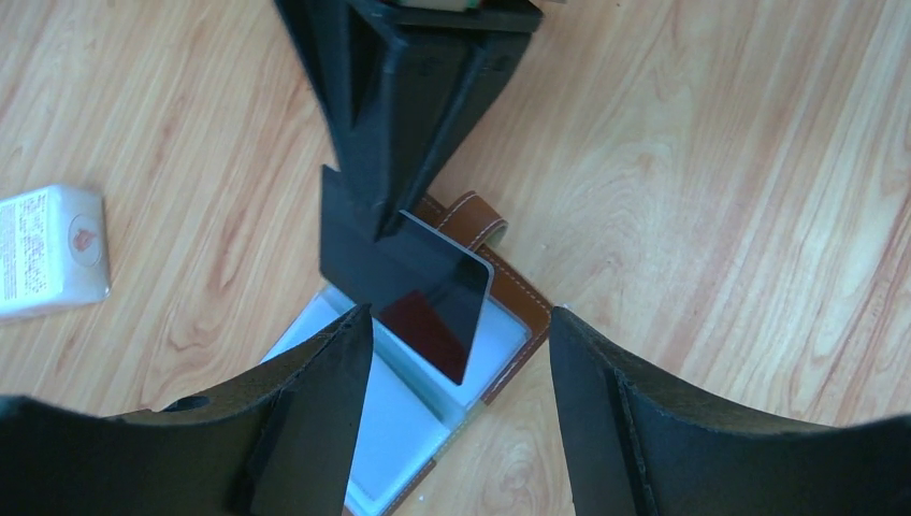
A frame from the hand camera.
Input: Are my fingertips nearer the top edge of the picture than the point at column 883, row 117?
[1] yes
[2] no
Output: 2
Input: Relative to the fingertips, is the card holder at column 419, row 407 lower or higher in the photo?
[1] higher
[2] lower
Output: 2
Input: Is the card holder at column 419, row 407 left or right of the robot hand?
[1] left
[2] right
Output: 1
